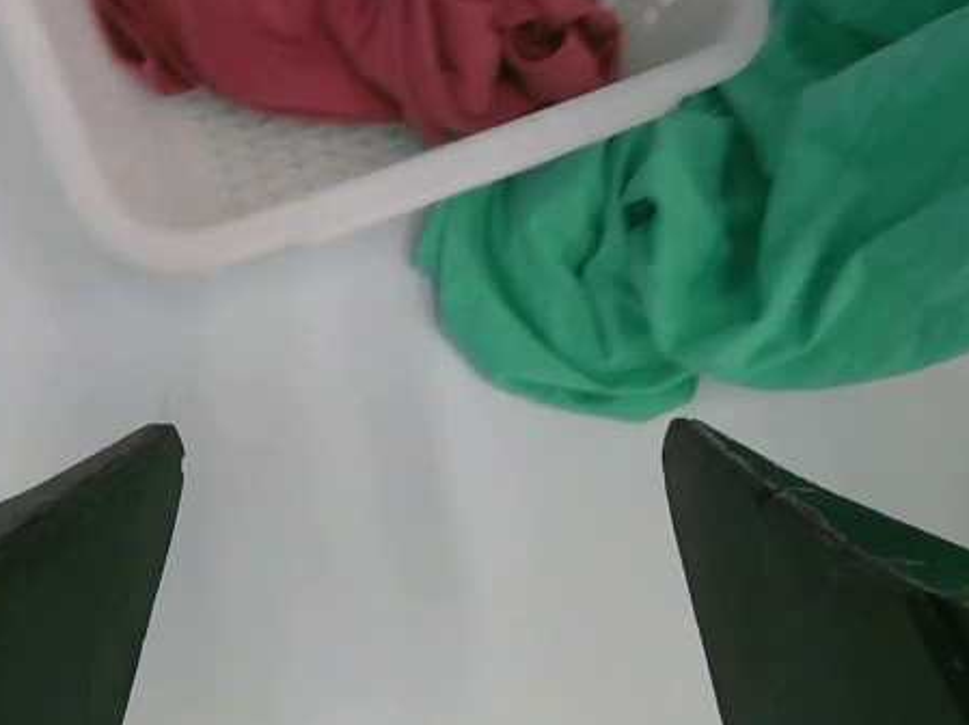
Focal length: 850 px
[request] Locate the white perforated basket @ (195,182) first; is the green garment @ (885,199) on its left or right side in the image?
[reply] right
[request] If we drive the gripper forward 10 inches, do the fingertips go past the point where they'd be even with the green garment @ (885,199)?
[reply] Yes
